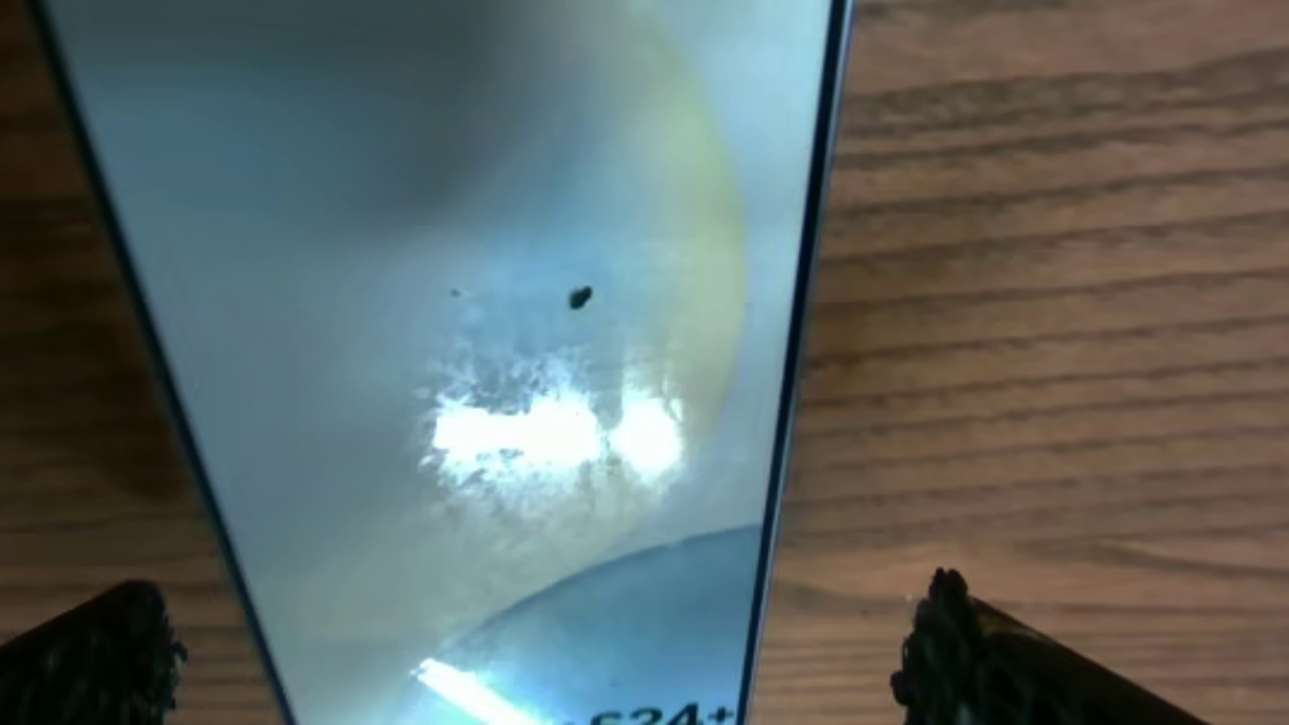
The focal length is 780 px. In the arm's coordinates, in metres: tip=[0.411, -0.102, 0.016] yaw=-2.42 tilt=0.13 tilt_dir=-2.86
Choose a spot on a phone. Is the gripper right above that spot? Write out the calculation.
Phone: at (459, 130)
Spot straight below the gripper: (537, 563)
Offset right in the picture ≈ -0.007 m
Offset up in the picture ≈ 0.058 m
Picture right, in the arm's axes = (cos(yaw), sin(yaw)) = (cos(-2.42), sin(-2.42)) = (-0.751, -0.661)
Picture up, in the arm's axes = (-sin(yaw), cos(yaw)) = (0.661, -0.751)
Move = offset right × picture right + offset up × picture up = -0.007 × (-0.751, -0.661) + 0.058 × (0.661, -0.751) = (0.044, -0.039) m
Goal = tip + move = (0.411, -0.102) + (0.044, -0.039) = (0.455, -0.141) m
Distance to move = √(0.044² + (-0.039)²) = 0.059 m
Lined up (within 0.02 m)? 0.059 ≥ 0.02, so no
